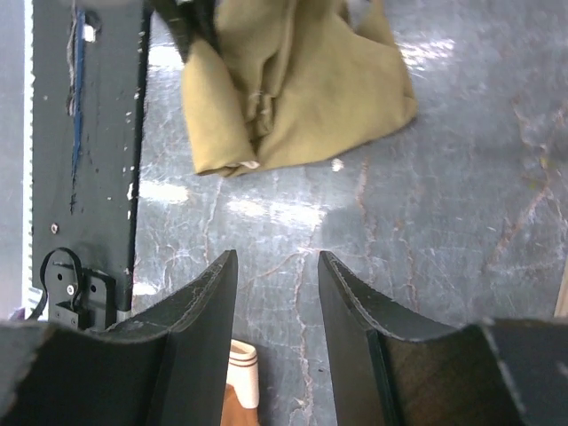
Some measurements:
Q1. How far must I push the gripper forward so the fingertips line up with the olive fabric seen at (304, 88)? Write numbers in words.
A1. Four inches.

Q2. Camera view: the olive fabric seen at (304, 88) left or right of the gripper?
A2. Right.

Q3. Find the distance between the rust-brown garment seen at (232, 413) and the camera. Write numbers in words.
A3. Nine inches.

